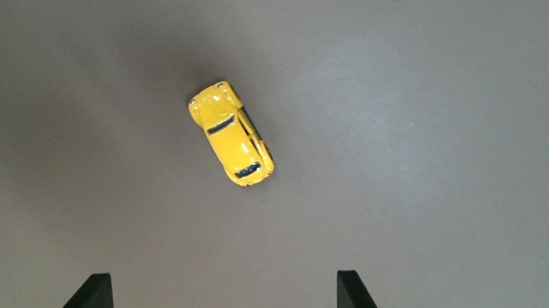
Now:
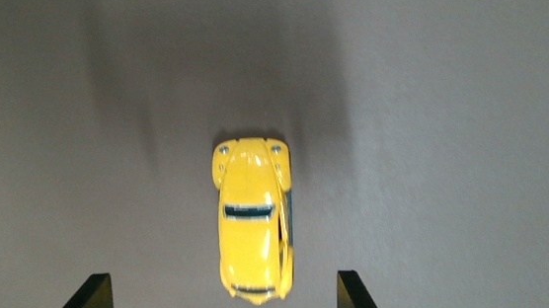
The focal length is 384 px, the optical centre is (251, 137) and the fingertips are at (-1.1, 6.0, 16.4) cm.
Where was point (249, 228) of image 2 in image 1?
[226, 133]
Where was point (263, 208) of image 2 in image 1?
[228, 119]
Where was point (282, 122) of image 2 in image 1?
[221, 71]
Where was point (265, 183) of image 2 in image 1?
[223, 107]
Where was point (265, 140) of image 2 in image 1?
[213, 85]
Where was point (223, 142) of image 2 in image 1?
[191, 99]
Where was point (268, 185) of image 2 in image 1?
[225, 107]
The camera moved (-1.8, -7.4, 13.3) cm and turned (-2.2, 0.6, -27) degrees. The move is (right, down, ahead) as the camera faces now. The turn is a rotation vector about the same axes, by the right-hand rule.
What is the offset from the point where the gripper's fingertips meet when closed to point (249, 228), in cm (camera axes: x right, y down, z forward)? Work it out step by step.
In image 1: (226, 133)
Lens distortion: small
Without the rotation = (226, 133) rotated by (2.2, -0.6, 27) degrees = (230, 107)
Parallax in y = 107 − 228 = -121 px
Pixels from centre = 107 − 137 = -30 px
Depth = (focal length × move down − pixels from centre × move ahead) ÷ parallax = (384 × (-7.4) − (-30) × 13.3) ÷ (-121) = (-2841.6 − (-399)) ÷ (-121) = -2442.6 ÷ (-121) = 20.2 cm
Right of the camera = (x − centre x) × depth ÷ focal length = (249 − 251) × 20.2 ÷ 384 = -0.1 cm
Down from the camera = (y − centre y) × depth ÷ focal length = (228 − 137) × 20.2 ÷ 384 = 4.8 cm
From the fingertips = (right, down, depth) − fingertips = (-0.1, 4.8, 20.2) − (-1.1, 6.0, 16.4) = (1.0, -1.2, 3.8) cm
Between the fingers? no
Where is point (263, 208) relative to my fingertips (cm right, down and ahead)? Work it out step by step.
In image 1: (228, 119)
Lens distortion: small
Without the rotation = (228, 119) rotated by (2.2, -0.6, 27) degrees = (238, 95)
Parallax in y = 95 − 208 = -113 px
Pixels from centre = 95 − 137 = -42 px
Depth = (focal length × move down − pixels from centre × move ahead) ÷ parallax = (384 × (-7.4) − (-42) × 13.3) ÷ (-113) = (-2841.6 − (-558.6)) ÷ (-113) = -2283 ÷ (-113) = 20.2 cm
Right of the camera = (x − centre x) × depth ÷ focal length = (263 − 251) × 20.2 ÷ 384 = 0.6 cm
Down from the camera = (y − centre y) × depth ÷ focal length = (208 − 137) × 20.2 ÷ 384 = 3.7 cm
From the fingertips = (right, down, depth) − fingertips = (0.6, 3.7, 20.2) − (-1.1, 6.0, 16.4) = (1.7, -2.3, 3.8) cm
Between the fingers? no
